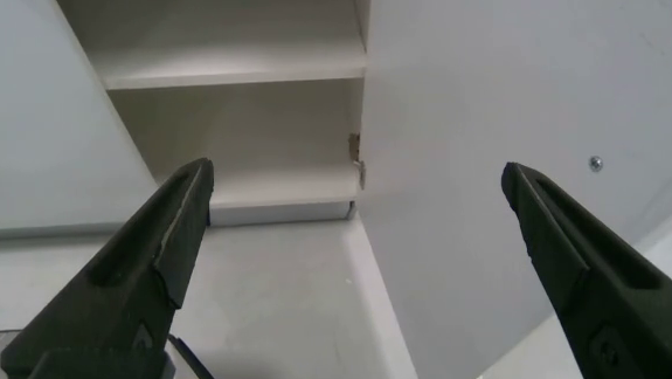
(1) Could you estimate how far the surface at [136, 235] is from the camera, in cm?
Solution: 8.8 cm
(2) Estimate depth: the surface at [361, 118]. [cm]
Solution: 61.4 cm
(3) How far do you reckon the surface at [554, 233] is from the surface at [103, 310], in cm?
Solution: 10.1 cm
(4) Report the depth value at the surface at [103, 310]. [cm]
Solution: 7.0 cm
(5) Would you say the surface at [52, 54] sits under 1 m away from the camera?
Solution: yes
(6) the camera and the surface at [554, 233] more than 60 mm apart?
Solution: yes
